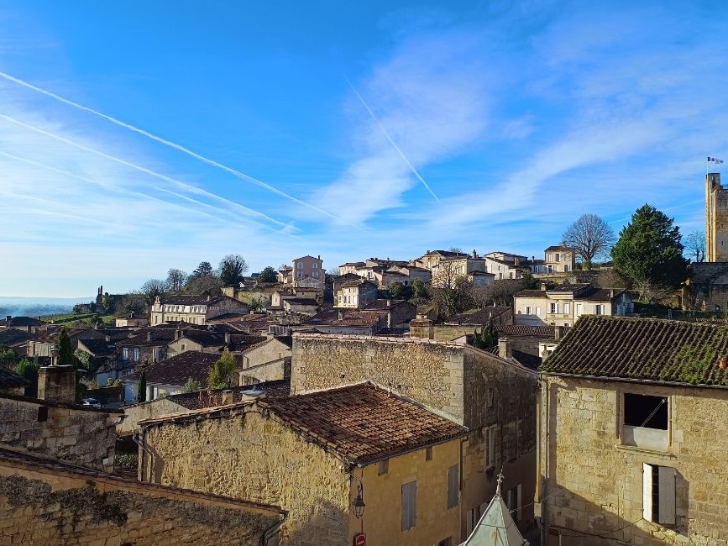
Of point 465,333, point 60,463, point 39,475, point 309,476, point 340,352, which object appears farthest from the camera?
point 465,333

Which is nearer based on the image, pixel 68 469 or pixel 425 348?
pixel 68 469

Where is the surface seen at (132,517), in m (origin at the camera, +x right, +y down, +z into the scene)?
(-3.06, 3.23, 8.02)

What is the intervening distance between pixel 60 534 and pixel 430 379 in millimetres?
9046

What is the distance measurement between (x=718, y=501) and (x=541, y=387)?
164 inches

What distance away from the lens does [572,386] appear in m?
14.4

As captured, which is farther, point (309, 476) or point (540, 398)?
point (540, 398)

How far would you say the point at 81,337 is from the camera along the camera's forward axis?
196 ft

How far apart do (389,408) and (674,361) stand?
6.56 meters

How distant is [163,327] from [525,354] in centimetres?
4552

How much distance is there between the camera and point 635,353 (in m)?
14.7

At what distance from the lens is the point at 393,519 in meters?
11.7

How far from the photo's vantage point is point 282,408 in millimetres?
12125

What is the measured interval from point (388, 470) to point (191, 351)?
31.3m

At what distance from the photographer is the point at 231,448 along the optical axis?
1238cm

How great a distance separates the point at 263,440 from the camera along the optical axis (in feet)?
39.3

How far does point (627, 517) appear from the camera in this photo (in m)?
13.7

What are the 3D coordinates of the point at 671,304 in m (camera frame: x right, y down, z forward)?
(30.09, 3.10, 60.36)

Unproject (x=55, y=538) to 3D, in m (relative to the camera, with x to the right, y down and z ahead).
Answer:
(-3.79, 3.27, 7.47)

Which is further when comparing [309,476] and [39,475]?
[309,476]

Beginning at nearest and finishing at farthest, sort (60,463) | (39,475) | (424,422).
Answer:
(39,475)
(60,463)
(424,422)

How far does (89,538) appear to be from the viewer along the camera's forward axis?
769cm

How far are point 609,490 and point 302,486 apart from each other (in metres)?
7.18
